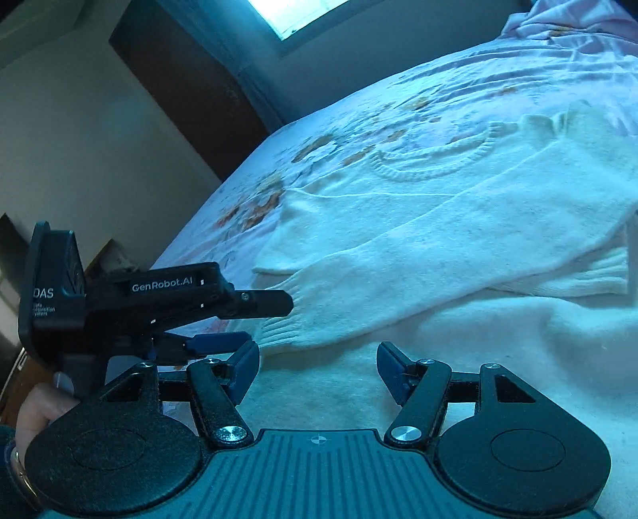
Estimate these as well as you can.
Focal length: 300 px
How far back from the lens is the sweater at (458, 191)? About 0.24m.
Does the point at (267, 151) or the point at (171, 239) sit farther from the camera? The point at (171, 239).
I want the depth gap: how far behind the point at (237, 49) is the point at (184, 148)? About 0.84m.
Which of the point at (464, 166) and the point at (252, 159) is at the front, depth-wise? The point at (464, 166).
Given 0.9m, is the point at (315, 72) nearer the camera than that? No.
